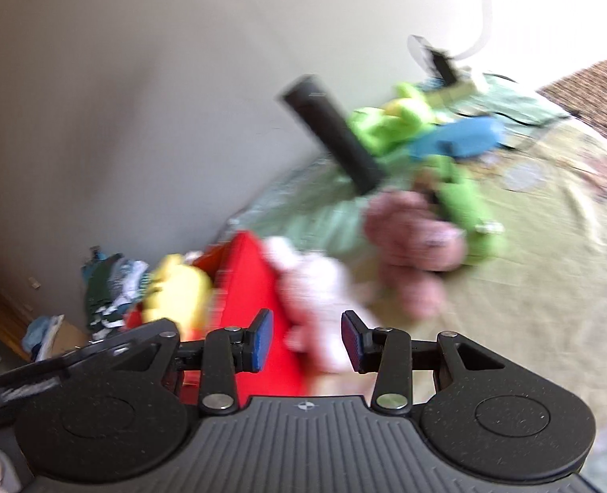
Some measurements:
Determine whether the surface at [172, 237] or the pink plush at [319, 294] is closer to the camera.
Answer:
The pink plush at [319, 294], by the look of it.
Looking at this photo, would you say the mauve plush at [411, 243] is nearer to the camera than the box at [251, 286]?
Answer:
yes
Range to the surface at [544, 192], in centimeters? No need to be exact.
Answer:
About 23 centimeters.
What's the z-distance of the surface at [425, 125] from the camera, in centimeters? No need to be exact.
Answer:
Depth: 41 centimeters.
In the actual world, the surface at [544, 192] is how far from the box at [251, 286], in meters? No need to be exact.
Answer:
Just about 0.33 meters.
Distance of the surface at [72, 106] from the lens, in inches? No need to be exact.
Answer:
The camera is 23 inches from the surface at [72, 106].
